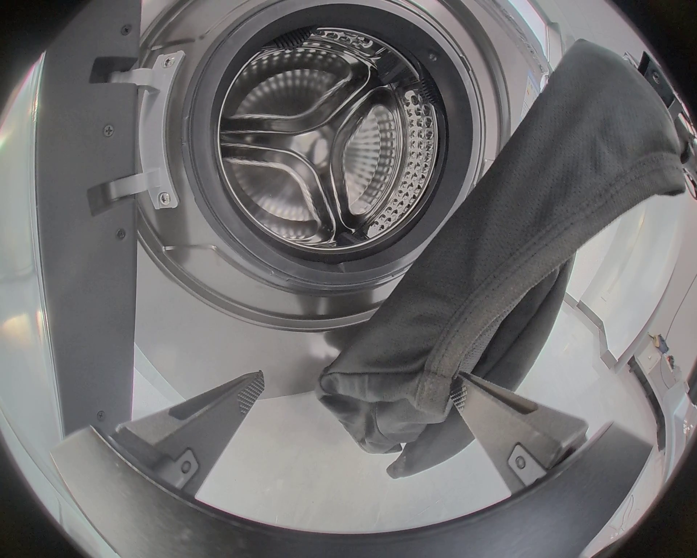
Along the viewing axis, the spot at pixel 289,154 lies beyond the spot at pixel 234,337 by 139 mm.
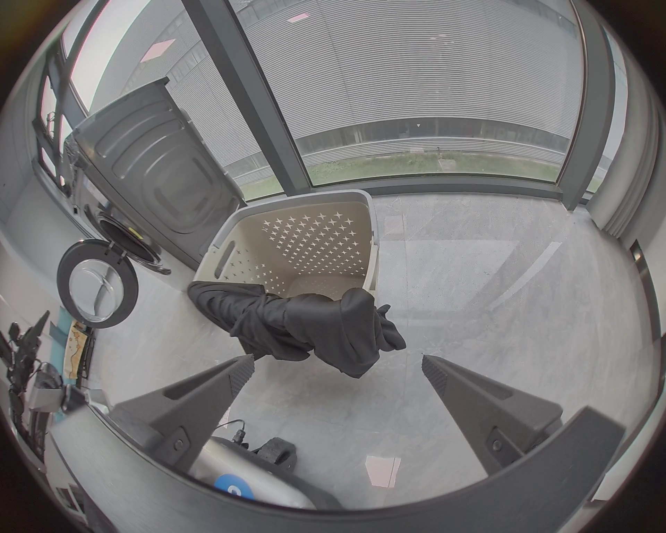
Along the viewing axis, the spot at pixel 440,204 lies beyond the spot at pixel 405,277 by 128 mm.
